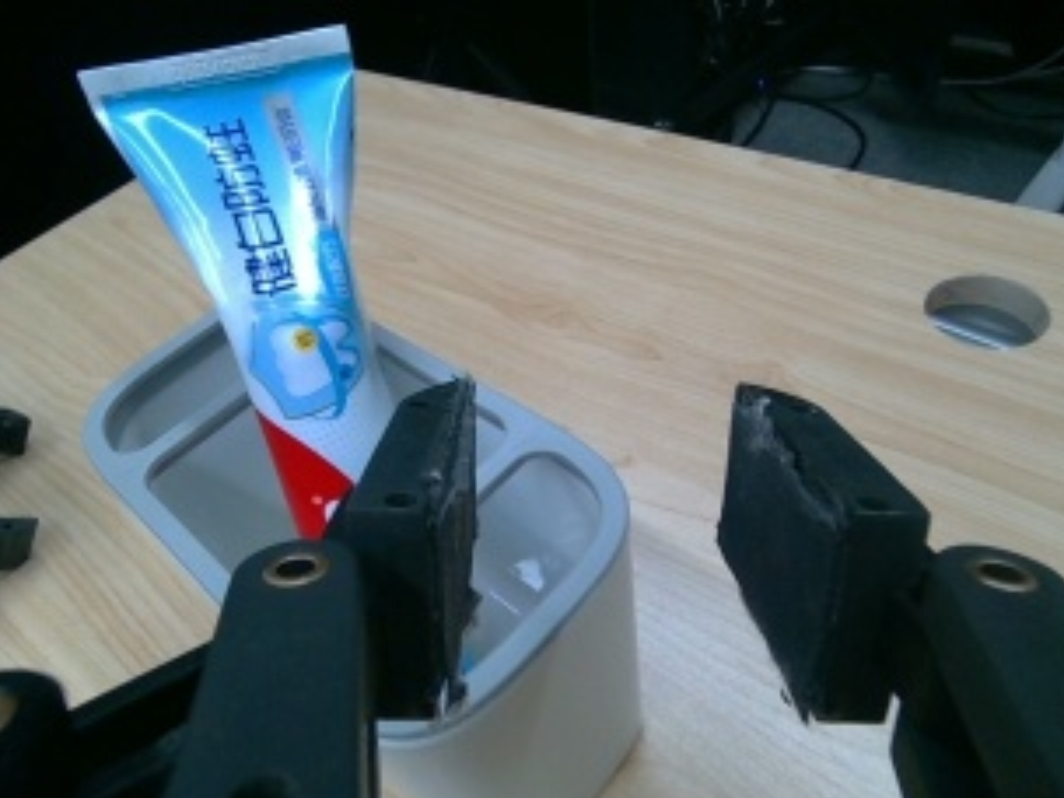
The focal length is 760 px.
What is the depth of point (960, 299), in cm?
35.6
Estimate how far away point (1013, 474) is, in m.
0.28
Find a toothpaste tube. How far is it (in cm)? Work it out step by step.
Position in the image: (225, 120)
Edges: (212, 51), (296, 523)
Span in the image = sqrt((296 - 212)^2 + (523 - 51)^2) = 479 px
Actual span: about 10.9 cm
Distance from the camera = focal length * actual span / span in the image = 760 * 10.9 / 479 = 17.3 cm
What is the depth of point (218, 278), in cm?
16.9
